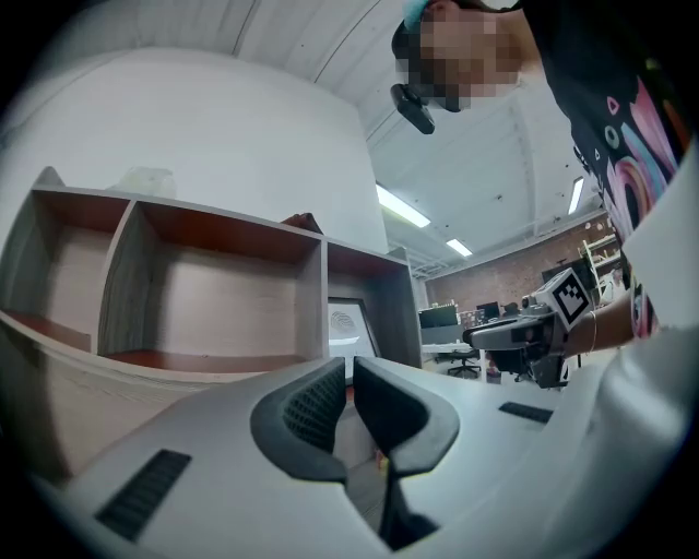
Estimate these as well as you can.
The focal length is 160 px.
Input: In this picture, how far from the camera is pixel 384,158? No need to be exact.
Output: around 6 feet
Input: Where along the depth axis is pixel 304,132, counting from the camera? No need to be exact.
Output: around 2 feet
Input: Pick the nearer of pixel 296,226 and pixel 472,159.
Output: pixel 296,226
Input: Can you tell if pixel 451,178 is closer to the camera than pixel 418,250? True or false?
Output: true
